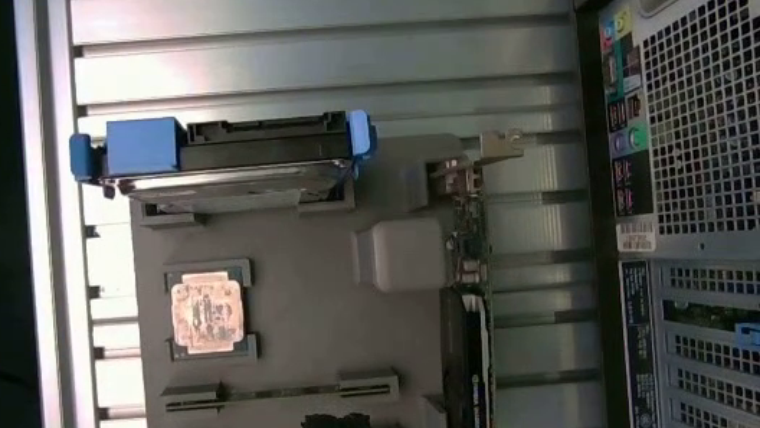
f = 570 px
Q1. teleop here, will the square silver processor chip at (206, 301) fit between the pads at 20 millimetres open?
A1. no

